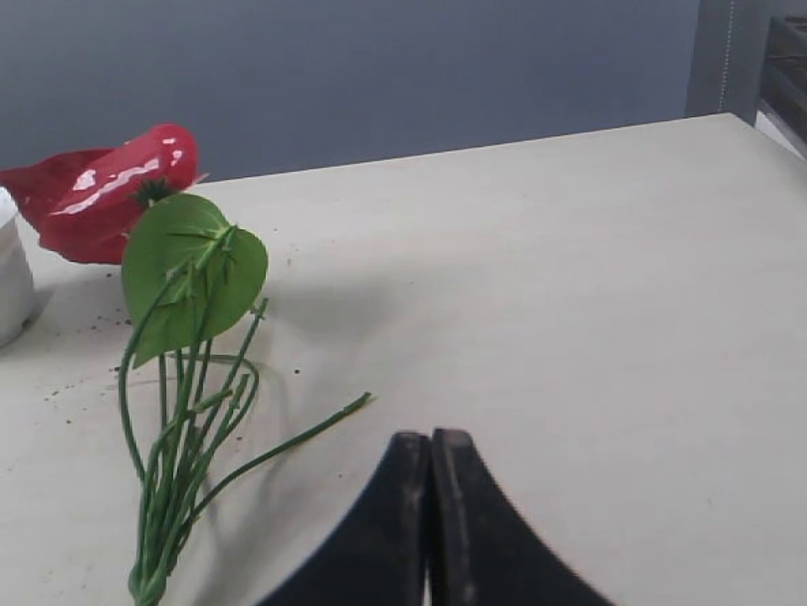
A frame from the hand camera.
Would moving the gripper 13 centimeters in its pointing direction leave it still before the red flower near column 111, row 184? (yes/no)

Yes.

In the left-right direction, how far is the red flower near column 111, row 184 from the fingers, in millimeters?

Left: 195 millimeters.

